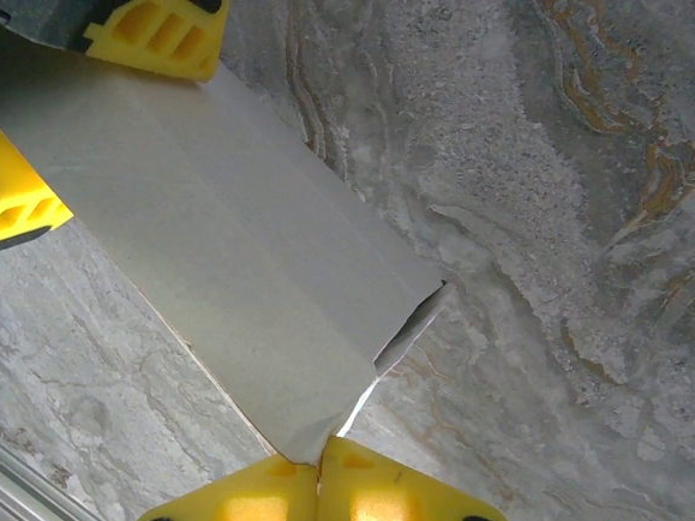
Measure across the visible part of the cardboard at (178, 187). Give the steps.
Physical size ≈ 11.0 cm
Edges: (29, 43), (377, 380)
Size in the image = sqrt((377 - 29)^2 + (380 - 43)^2) = 484 px
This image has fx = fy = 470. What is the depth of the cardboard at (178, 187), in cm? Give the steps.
Distance = focal length * physical size / size in the image = 470 * 11.0 / 484 = 10.7 cm
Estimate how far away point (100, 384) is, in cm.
31.0
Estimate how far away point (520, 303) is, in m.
0.222
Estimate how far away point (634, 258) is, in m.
0.205
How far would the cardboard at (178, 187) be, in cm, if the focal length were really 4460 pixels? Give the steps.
Distance = focal length * physical size / size in the image = 4460 * 11.0 / 484 = 101.4 cm
